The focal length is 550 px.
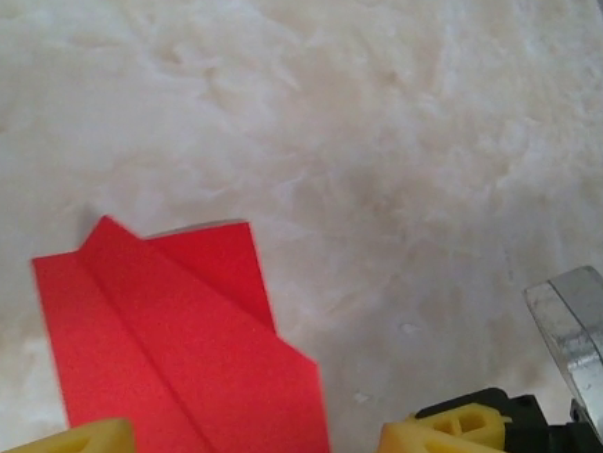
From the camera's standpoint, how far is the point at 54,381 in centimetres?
18.1

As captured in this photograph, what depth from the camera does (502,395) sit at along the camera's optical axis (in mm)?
233

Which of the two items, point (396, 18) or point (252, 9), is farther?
point (396, 18)

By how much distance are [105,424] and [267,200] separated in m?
0.18

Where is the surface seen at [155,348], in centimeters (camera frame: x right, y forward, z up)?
(-5.4, 19.8, -4.5)

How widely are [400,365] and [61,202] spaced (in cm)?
18.9

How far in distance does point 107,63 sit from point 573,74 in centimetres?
44.6

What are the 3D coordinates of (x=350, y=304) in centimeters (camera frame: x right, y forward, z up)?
(2.5, 27.9, -3.9)

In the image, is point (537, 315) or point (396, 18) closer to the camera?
point (537, 315)

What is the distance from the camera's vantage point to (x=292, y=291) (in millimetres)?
257

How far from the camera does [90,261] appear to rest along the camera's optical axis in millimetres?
196

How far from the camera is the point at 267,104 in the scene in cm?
27.4

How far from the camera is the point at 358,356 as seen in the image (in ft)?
0.90

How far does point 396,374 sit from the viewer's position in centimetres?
28.7

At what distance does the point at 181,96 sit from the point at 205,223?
0.06 metres

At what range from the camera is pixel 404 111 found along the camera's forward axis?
345 millimetres

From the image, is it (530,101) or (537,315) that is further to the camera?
(530,101)
